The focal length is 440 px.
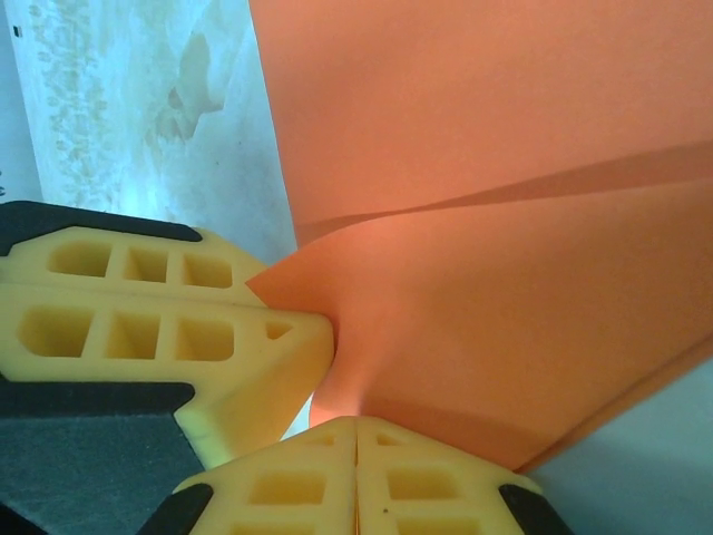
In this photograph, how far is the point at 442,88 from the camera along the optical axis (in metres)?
0.069

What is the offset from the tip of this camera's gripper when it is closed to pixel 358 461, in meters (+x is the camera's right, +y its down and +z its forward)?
(0.000, -0.004, -0.022)

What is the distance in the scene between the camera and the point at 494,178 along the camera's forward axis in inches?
2.55

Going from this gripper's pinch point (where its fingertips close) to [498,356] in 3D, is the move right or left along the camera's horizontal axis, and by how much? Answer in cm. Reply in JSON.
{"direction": "right", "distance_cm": 2.1}

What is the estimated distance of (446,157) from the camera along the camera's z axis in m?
0.071

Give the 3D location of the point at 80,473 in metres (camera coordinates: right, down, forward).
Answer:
(-0.043, 0.031, 0.067)

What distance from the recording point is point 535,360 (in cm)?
6.4

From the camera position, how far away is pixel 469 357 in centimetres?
7.2

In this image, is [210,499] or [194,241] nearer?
[210,499]

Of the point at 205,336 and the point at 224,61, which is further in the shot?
the point at 224,61

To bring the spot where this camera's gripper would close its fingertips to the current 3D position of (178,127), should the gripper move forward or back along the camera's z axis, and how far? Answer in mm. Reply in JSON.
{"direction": "forward", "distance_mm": 61}

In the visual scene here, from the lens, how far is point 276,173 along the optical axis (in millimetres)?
110

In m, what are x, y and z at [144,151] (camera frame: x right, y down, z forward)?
(-0.092, -0.053, 0.189)

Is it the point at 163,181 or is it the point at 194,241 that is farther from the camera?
the point at 163,181

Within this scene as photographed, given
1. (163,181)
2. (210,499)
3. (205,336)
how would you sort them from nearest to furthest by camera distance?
(210,499), (205,336), (163,181)

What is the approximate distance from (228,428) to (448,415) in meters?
0.038

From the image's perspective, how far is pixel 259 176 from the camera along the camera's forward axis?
117 mm

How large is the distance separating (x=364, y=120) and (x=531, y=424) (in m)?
0.060

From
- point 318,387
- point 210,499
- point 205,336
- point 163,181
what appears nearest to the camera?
point 210,499

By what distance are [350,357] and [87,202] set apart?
29.1cm

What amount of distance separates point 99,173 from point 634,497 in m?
0.294

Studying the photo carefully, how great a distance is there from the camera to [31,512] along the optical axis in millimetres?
70

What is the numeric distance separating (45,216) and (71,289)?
2.0cm

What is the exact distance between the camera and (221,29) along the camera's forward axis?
0.120 metres

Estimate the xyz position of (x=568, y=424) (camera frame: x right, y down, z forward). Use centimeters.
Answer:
(3.0, 2.2, 6.2)

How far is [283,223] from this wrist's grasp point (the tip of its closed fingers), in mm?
54

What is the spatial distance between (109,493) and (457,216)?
73mm
